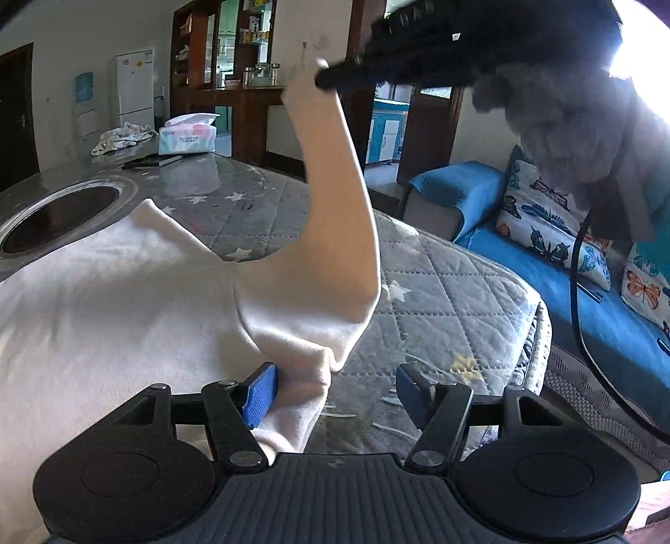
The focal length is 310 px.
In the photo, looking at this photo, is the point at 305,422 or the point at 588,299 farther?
the point at 588,299

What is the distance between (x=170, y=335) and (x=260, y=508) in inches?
6.49

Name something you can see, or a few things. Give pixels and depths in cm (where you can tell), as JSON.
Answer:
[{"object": "white garment", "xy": [104, 301], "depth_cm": 19.6}, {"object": "white sleeve", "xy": [335, 201]}, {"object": "grey quilted table cover", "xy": [439, 293], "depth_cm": 25.5}]

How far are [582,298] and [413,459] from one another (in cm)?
117.8

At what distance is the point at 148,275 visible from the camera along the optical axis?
226mm

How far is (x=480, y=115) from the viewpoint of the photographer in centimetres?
137.3

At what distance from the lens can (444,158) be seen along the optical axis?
170.7 cm

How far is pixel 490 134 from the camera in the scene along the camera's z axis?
4.516ft

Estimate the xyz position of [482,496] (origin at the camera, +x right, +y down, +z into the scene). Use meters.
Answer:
(0.028, 0.039, 0.046)

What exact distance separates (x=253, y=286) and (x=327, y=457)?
17.4cm

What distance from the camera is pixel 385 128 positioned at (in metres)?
2.70

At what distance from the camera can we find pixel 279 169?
263.0 centimetres

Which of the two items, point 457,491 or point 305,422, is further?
point 305,422

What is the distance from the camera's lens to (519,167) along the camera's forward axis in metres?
1.22

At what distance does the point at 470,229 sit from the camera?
1.05 meters

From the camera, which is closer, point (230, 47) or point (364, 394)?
point (364, 394)

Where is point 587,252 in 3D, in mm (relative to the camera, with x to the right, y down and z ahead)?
(1030, -168, 967)

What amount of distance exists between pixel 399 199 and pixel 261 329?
2306 millimetres
